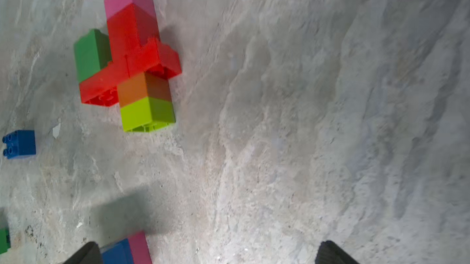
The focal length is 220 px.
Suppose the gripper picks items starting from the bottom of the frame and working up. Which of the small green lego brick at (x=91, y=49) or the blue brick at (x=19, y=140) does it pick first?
The blue brick

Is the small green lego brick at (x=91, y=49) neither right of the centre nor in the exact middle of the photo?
Yes

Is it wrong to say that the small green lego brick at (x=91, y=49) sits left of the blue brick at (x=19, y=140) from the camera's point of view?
Yes

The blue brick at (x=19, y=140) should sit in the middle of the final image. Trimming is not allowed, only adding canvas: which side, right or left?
Left

